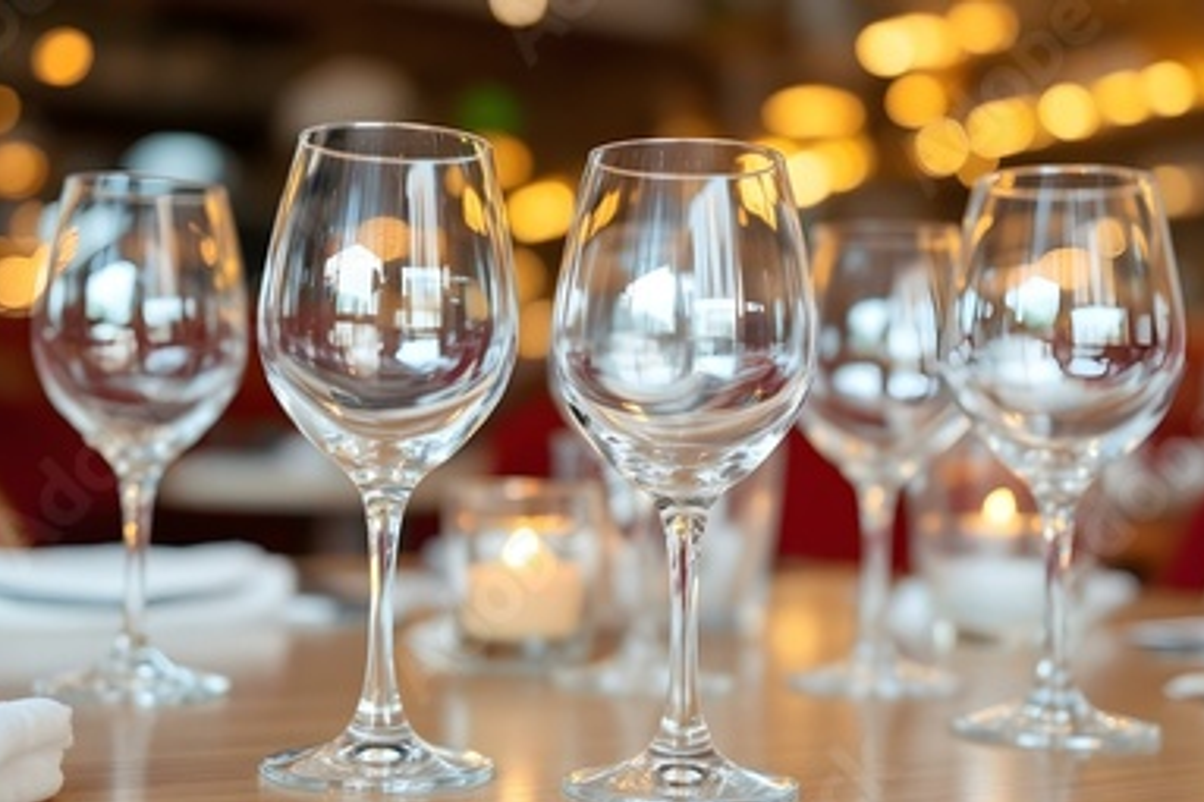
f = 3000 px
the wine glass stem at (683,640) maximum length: 8 cm
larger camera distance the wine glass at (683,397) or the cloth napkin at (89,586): the cloth napkin
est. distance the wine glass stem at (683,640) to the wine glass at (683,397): 7 cm
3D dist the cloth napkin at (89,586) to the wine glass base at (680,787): 49 cm
